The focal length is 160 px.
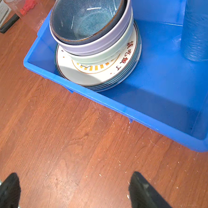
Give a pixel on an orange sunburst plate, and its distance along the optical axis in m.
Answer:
(101, 70), 0.353 m

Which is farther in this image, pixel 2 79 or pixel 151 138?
pixel 2 79

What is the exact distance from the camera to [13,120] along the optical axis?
1.387 ft

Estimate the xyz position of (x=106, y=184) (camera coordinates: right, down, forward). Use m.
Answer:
(0.001, 0.142, 0.321)

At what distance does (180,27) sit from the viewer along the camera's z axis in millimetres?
366

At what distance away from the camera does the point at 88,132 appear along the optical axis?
0.36 m

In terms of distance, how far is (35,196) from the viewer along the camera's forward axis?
34.7cm

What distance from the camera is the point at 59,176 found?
1.136ft

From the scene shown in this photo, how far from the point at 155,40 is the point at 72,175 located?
32.8cm

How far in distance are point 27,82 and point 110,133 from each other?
0.29m

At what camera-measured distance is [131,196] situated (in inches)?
4.04

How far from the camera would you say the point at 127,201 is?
12.03 inches

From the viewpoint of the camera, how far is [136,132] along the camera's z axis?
33.3cm

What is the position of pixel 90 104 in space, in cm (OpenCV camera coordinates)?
(-3.4, 0.0, 37.5)

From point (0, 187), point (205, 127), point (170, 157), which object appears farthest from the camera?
point (170, 157)

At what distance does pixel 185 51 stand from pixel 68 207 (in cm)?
36.7

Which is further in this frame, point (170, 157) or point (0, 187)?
point (170, 157)

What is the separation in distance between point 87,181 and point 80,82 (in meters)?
0.19
